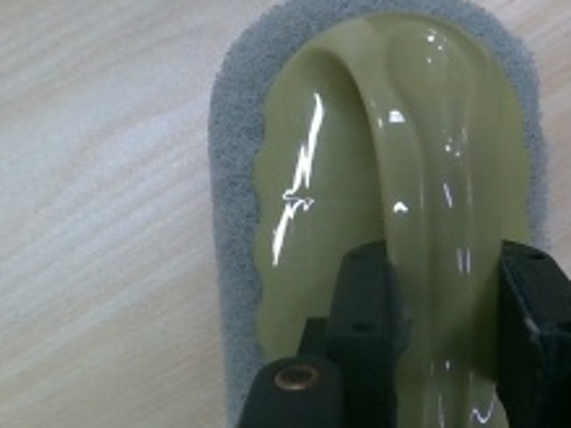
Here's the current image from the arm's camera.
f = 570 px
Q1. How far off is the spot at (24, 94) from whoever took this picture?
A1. 17 centimeters

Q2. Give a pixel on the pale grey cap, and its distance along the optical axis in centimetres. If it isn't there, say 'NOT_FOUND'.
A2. NOT_FOUND

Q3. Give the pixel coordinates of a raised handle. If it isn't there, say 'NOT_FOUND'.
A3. (426, 201)

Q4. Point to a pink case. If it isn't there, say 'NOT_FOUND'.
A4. NOT_FOUND

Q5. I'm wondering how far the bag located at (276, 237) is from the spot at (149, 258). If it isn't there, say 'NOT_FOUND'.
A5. NOT_FOUND

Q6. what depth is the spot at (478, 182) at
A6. 10 centimeters

